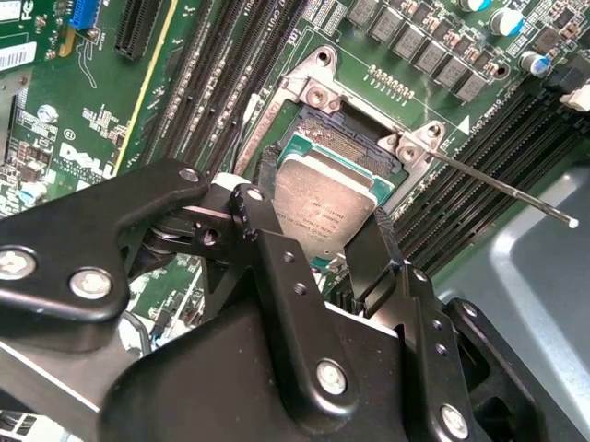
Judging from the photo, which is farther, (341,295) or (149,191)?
(341,295)

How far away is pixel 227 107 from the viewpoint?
15.4 centimetres

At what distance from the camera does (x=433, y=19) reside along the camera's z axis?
133 mm

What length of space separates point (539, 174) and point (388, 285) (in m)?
0.101

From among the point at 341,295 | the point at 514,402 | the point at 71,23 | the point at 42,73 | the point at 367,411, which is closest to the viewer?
the point at 367,411

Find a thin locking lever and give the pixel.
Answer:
(501, 190)

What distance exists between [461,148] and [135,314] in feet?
0.693

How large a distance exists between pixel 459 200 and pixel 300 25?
10.5 centimetres

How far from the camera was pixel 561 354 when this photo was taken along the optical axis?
0.133 metres

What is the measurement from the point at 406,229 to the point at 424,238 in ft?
0.038

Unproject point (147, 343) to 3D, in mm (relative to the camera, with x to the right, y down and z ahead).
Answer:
(-86, 73, 213)

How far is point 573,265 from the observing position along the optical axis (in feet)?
0.482

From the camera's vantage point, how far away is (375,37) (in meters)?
0.133

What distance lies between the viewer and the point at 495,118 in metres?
0.152

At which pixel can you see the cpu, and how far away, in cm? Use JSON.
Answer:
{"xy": [334, 204], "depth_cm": 14.2}

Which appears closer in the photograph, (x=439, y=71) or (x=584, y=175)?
(x=439, y=71)

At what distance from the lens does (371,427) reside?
0.065m

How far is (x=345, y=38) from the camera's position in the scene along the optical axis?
13.8cm

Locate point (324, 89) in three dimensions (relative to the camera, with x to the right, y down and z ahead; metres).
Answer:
(0.012, -0.051, 0.143)
